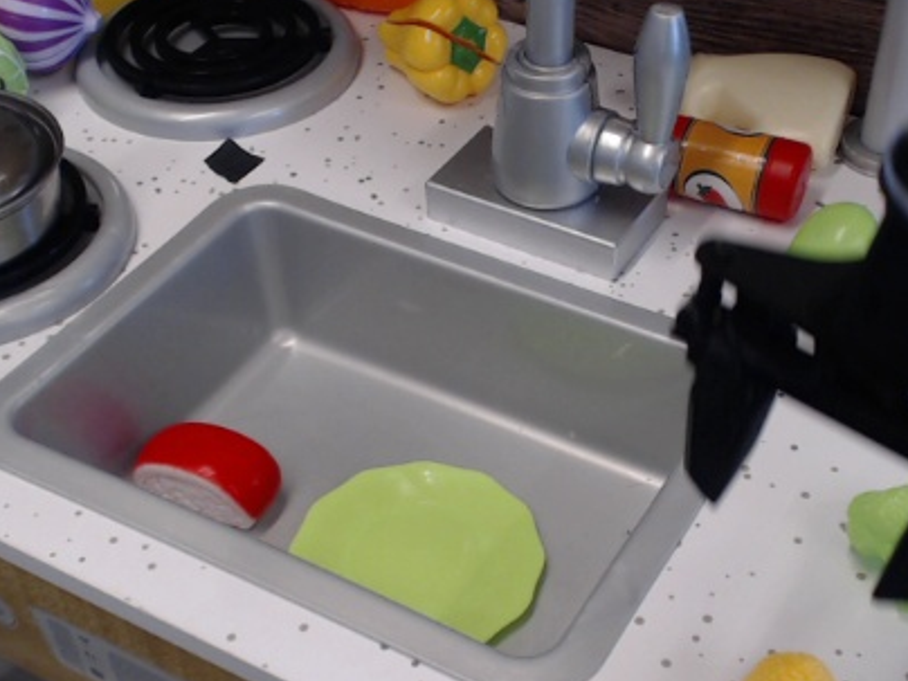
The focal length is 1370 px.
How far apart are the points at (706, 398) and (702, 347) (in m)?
0.01
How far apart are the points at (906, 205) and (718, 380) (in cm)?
7.3
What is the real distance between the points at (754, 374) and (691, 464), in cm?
3.8
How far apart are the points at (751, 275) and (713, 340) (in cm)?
1.8
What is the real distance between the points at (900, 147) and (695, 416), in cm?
8.7
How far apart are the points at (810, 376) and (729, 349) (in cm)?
2.0
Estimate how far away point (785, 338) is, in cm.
32.8
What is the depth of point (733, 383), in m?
0.32
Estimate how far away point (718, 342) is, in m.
0.32
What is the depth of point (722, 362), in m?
0.32
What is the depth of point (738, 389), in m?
0.32
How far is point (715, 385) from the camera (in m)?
0.33
